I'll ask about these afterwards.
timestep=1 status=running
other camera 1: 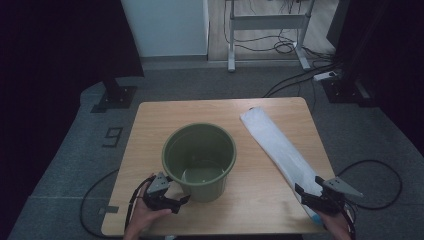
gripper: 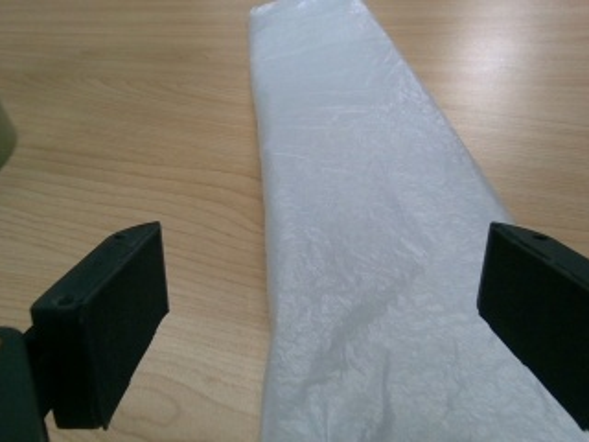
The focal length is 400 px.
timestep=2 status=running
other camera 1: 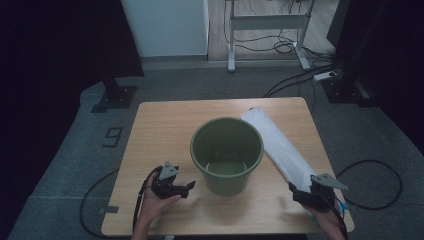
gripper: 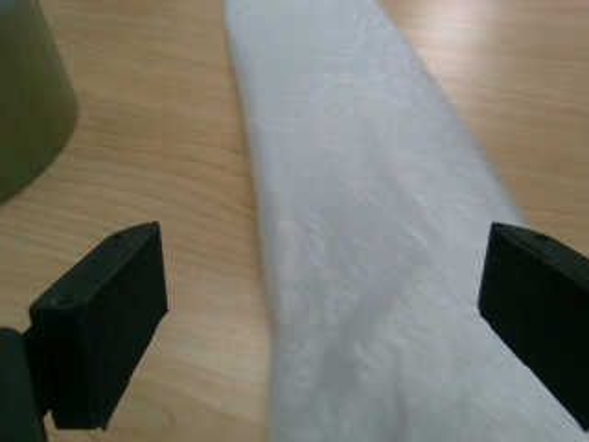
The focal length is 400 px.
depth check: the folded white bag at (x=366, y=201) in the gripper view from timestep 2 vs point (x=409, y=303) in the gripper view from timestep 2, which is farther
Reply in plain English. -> The folded white bag at (x=366, y=201) in the gripper view from timestep 2 is the farther one.
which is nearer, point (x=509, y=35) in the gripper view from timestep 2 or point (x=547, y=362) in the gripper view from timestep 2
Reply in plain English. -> Point (x=547, y=362) in the gripper view from timestep 2 is closer to the camera.
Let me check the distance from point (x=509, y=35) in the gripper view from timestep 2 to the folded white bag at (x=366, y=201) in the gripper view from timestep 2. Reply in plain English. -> The distance is about 7.6 in.
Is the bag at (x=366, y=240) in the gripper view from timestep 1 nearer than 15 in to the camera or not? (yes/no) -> Yes.
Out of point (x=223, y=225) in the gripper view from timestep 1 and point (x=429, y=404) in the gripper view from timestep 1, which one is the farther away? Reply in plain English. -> Point (x=223, y=225) in the gripper view from timestep 1, it's more distant.
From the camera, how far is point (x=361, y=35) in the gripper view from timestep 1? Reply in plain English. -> 14.0 in, roughly.
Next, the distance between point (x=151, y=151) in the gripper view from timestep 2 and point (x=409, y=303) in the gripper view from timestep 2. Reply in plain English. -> Somewhere around 5.9 in.
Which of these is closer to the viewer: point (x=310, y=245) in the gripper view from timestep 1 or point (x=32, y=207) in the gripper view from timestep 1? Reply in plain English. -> It looks like point (x=310, y=245) in the gripper view from timestep 1 is nearer.
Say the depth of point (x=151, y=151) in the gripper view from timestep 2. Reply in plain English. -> It's roughly 8.4 in from the lens.
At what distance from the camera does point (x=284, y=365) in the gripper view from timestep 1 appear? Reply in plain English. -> It's roughly 5.8 in from the lens.
